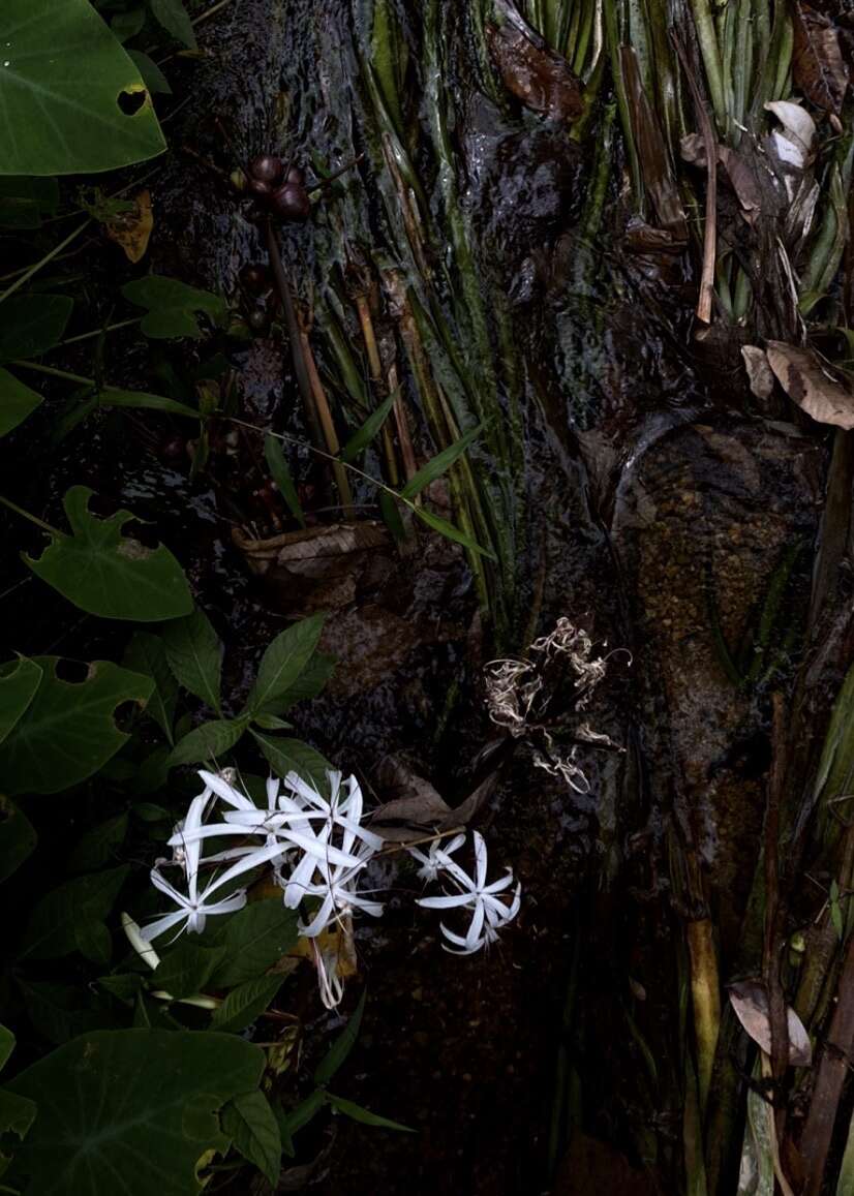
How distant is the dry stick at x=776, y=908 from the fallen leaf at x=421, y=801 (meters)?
around 0.363 meters
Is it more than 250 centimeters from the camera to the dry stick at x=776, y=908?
no
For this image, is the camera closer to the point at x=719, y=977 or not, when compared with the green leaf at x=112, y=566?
no
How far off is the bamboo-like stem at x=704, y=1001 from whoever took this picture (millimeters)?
around 1342 millimeters
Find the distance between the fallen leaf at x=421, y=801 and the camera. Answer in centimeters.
around 133.0 centimeters
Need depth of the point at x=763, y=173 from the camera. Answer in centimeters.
around 144.7 centimeters
